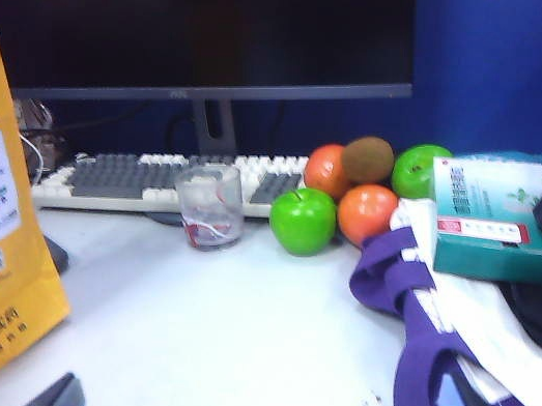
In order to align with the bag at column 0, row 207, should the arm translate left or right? Left
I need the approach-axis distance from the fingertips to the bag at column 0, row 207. Approximately 10 inches
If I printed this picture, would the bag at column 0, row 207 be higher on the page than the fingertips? Yes
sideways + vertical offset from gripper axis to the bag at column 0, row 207 Left: 10 inches and down: 5 inches
